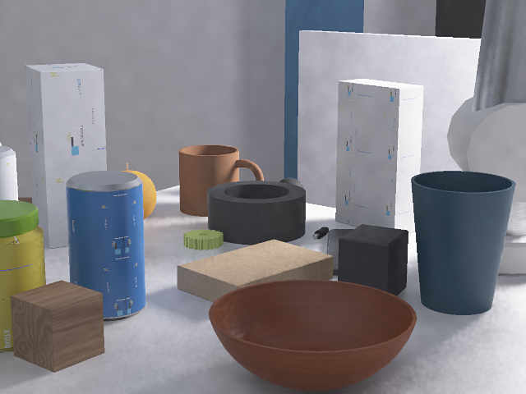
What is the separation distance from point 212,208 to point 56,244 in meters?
0.177

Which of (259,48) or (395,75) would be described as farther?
(259,48)

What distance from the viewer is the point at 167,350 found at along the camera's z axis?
30.30 inches

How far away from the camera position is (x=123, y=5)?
3.624 metres

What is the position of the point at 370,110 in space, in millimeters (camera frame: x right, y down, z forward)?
(122, -99, 1092)

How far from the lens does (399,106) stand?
1.058 metres

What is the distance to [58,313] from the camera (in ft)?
2.368

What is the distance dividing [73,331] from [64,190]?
329mm

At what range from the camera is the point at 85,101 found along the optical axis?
102.7cm

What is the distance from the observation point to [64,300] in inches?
28.97

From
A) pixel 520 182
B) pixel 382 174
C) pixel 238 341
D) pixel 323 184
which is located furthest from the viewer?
pixel 323 184

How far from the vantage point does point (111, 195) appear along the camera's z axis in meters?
0.804

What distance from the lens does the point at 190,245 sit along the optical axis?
3.434 feet

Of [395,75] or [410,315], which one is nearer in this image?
[410,315]

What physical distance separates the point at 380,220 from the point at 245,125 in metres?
2.629

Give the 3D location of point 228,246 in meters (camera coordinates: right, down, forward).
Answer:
(-0.039, 0.055, 1.056)

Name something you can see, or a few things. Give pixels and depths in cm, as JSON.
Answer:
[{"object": "can", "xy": [108, 239], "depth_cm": 81.2}, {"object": "bowl", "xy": [312, 329], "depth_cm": 77.9}]

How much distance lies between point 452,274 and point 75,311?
328 millimetres
